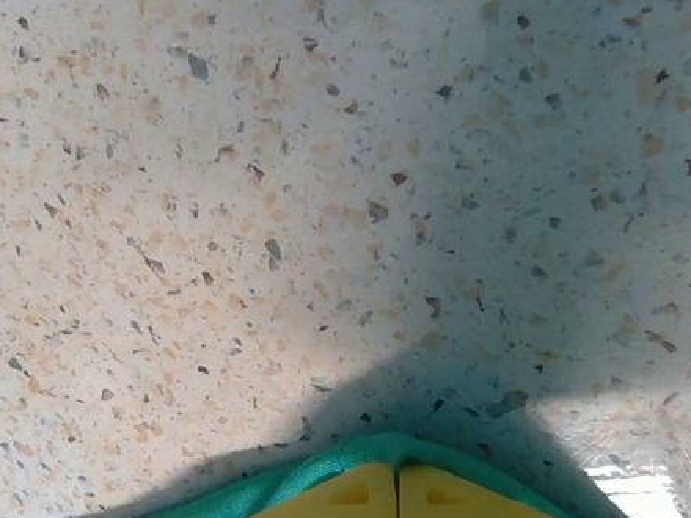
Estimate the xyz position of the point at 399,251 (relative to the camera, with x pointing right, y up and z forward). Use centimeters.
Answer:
(0.9, 0.1, 9.8)

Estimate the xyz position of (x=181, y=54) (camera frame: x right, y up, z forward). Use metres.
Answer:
(-0.026, 0.032, 0.099)

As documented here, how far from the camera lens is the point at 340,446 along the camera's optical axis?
11.0 cm

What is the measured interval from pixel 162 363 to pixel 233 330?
1.9cm

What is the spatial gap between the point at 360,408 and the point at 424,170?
4.5 centimetres

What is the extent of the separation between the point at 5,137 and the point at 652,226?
112 mm

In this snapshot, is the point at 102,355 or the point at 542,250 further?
the point at 102,355

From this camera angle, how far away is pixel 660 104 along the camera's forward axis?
0.079 m

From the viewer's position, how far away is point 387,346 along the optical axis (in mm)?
104

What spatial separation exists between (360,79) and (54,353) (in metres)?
0.087

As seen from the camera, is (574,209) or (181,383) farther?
(181,383)

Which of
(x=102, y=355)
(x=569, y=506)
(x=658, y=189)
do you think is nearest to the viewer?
(x=658, y=189)

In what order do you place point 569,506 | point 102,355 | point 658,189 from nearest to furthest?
point 658,189 → point 569,506 → point 102,355

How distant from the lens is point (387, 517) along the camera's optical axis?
0.236ft

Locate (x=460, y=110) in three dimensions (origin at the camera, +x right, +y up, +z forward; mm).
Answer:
(17, 21, 88)

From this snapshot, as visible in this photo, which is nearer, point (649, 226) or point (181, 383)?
point (649, 226)

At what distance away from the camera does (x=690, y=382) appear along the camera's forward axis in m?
0.089

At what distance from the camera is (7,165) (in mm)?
119

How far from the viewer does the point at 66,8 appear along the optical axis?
104 millimetres

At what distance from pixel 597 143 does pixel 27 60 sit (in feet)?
0.312

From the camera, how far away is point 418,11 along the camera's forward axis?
0.085 meters

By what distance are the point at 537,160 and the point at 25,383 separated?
11.6 centimetres

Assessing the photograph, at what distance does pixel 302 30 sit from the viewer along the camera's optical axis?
0.092 m
